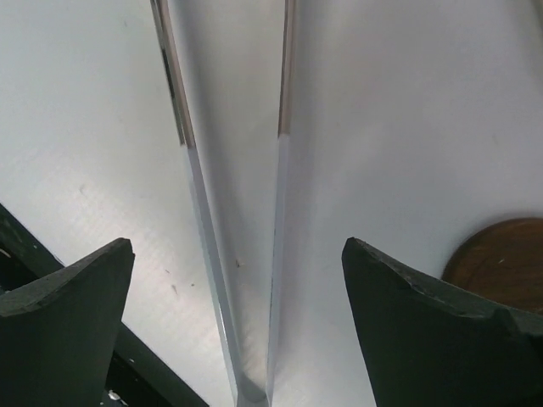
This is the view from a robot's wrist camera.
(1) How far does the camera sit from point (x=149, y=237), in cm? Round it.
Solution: About 20 centimetres.
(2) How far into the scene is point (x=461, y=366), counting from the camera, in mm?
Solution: It's about 73 millimetres away.
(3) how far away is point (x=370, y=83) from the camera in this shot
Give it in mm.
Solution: 193 millimetres or so.
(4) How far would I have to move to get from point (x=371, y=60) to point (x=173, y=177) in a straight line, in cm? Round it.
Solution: My estimate is 12 centimetres.
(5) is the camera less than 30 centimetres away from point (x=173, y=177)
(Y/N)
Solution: Y
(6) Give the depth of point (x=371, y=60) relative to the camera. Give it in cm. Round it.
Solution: 19 centimetres, roughly.
